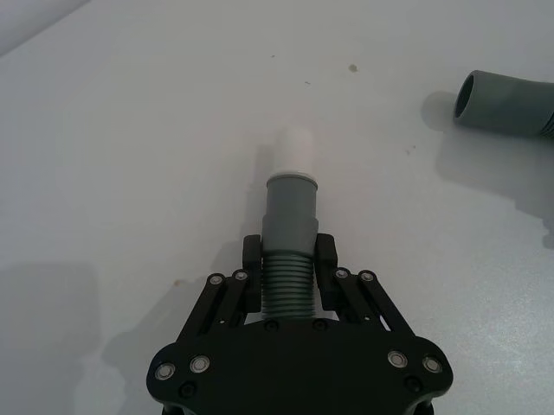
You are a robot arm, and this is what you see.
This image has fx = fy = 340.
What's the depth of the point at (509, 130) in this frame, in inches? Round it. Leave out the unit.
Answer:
8
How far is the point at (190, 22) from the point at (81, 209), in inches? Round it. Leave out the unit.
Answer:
6
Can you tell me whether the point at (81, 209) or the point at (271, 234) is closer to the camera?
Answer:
point at (271, 234)
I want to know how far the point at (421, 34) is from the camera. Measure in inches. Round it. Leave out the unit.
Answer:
9
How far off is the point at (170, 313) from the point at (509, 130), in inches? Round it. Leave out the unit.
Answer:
8
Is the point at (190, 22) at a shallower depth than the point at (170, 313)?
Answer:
No
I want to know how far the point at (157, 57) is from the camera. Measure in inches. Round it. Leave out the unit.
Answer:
9
